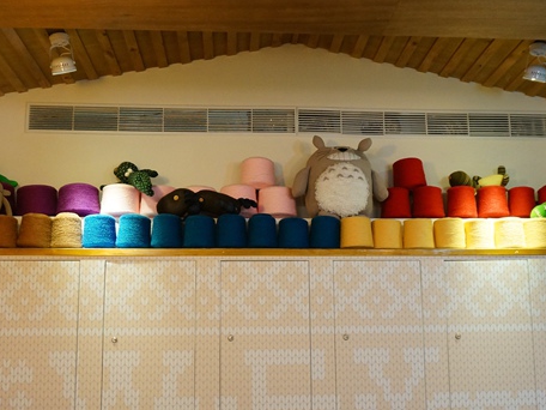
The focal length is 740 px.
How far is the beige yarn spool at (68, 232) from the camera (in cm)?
386.2
